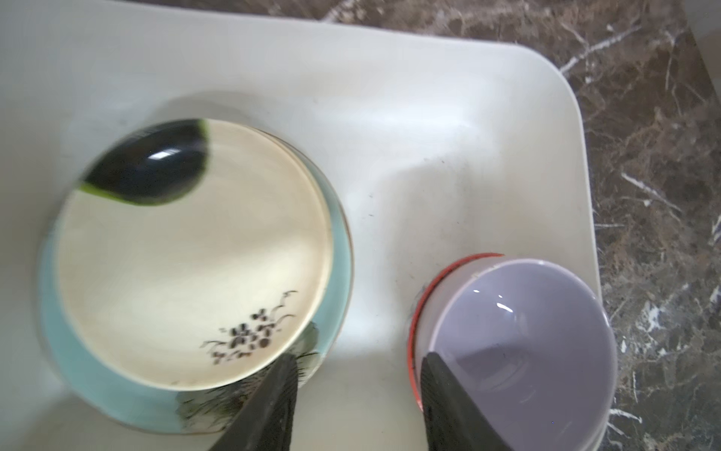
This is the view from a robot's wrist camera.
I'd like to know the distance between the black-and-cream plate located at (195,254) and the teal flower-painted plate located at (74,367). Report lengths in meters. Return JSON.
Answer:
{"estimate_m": 0.094}
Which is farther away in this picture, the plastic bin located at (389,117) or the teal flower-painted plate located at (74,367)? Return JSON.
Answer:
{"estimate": "plastic bin"}
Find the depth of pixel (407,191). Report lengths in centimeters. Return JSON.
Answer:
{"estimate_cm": 22.5}
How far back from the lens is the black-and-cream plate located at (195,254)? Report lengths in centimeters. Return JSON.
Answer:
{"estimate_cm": 16.5}
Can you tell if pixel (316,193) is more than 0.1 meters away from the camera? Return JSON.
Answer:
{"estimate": true}
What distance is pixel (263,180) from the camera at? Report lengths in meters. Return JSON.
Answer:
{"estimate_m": 0.169}
